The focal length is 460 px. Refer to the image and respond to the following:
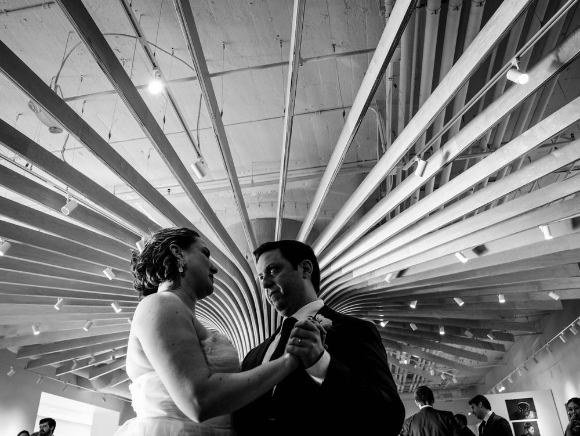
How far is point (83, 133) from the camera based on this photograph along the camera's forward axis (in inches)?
169

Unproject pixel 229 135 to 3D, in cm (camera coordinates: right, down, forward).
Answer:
(-110, -151, 844)

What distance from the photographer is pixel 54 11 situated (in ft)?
20.1

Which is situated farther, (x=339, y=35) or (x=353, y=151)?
(x=353, y=151)

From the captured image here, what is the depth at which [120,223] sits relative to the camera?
6.50 metres

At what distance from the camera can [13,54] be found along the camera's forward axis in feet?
11.2

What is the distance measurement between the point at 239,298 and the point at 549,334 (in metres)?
10.0

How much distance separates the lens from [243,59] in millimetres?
6863

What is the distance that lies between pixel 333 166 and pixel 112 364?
13815 mm

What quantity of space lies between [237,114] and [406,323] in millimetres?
7357

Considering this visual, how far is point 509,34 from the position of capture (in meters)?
5.23

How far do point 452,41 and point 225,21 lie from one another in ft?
9.89

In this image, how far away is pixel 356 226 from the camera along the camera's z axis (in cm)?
701

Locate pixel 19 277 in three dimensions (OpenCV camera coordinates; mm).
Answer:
(-4361, 963, 7414)

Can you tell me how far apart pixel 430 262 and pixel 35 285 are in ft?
22.1

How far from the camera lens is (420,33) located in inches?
237

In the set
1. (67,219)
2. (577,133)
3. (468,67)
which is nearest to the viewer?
(468,67)

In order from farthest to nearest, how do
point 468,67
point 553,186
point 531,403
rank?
point 531,403 → point 553,186 → point 468,67

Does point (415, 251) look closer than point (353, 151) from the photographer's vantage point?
Yes

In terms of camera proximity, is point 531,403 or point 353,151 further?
point 531,403

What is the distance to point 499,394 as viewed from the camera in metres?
13.4

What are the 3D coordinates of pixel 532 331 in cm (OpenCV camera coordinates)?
(751, 352, 1423)

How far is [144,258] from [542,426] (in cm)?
1450
